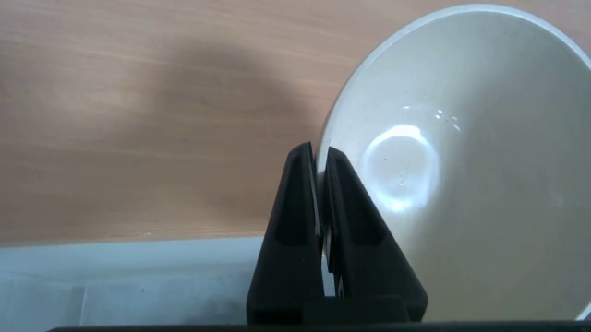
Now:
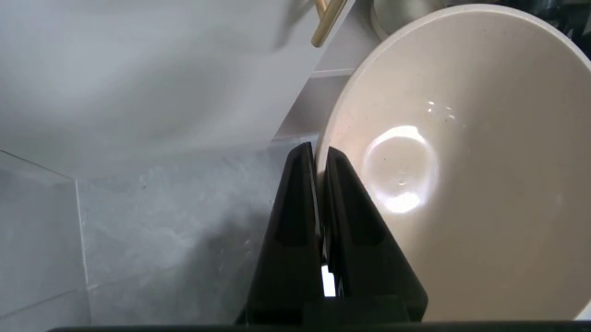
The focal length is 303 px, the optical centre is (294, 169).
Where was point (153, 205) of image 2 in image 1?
[144, 309]
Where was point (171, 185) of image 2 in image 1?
[163, 293]
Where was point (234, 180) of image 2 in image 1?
[217, 292]
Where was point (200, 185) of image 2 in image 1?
[188, 295]
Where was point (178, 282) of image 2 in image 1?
out of view
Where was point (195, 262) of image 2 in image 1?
out of view
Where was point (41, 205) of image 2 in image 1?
[56, 312]
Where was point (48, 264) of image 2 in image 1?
out of view
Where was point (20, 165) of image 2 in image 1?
[55, 285]
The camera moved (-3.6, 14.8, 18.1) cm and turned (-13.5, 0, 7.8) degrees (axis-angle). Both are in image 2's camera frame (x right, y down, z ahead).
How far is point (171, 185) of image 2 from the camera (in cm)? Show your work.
Same point in image 1: (163, 293)
Lens distortion: small
Without the rotation = (163, 293) rotated by (13.5, 0, -7.8) degrees = (184, 231)
Parallax in y = 231 - 185 = 46 px
Pixels from centre = 231 - 169 = 62 px
Depth = (focal length * move down - pixels from centre * move ahead) / parallax = (303 * 14.8 - 62 * 18.1) / 46 = (4484.4 - 1122.2) / 46 = 3362.2 / 46 = 73.1 cm
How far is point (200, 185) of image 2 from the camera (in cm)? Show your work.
Same point in image 1: (188, 295)
Lens distortion: small
Without the rotation = (188, 295) rotated by (13.5, 0, -7.8) degrees = (208, 230)
Parallax in y = 230 - 185 = 45 px
Pixels from centre = 230 - 169 = 61 px
Depth = (focal length * move down - pixels from centre * move ahead) / parallax = (303 * 14.8 - 61 * 18.1) / 45 = (4484.4 - 1104.1) / 45 = 3380.3 / 45 = 75.1 cm
